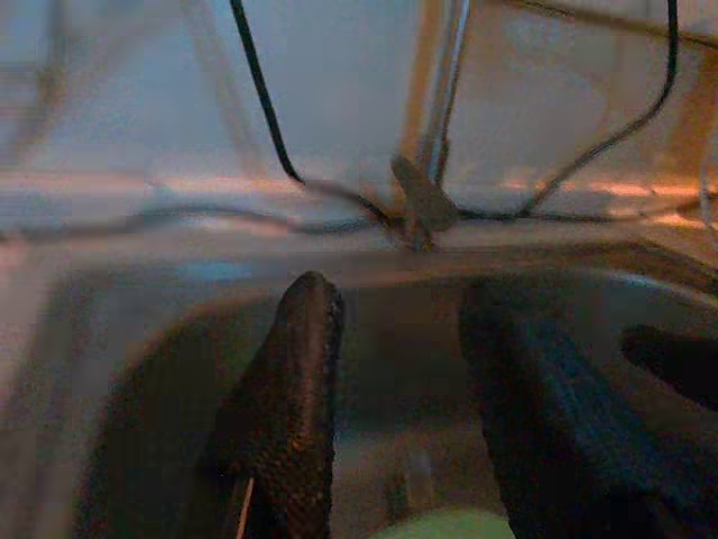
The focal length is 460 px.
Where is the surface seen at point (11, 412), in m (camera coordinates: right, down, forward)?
(-0.137, 0.057, 0.177)

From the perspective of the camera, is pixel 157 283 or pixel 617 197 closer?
pixel 157 283

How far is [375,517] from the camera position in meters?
0.337

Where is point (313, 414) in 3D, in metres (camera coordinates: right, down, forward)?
(-0.007, 0.020, 0.063)

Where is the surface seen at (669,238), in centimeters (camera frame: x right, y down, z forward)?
(31.9, -3.0, 46.8)

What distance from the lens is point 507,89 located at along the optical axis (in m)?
0.399

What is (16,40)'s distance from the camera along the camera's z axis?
260 millimetres

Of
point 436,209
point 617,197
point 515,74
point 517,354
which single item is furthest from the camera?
point 617,197

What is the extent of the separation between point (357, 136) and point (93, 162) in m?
0.191

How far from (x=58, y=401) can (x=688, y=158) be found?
625 mm

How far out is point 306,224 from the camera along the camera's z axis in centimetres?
37.5

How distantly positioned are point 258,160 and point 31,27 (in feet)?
0.493

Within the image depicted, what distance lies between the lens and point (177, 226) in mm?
342

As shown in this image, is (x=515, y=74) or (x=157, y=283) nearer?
(x=157, y=283)

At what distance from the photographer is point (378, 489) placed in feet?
1.172

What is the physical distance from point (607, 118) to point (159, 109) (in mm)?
415

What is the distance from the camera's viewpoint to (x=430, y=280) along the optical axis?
344 millimetres

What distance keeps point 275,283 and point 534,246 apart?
240 millimetres

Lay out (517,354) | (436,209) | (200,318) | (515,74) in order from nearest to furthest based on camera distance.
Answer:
1. (517,354)
2. (200,318)
3. (436,209)
4. (515,74)

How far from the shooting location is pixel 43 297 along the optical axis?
0.249 m

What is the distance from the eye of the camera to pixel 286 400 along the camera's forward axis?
6.3 centimetres

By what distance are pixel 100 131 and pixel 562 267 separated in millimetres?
366
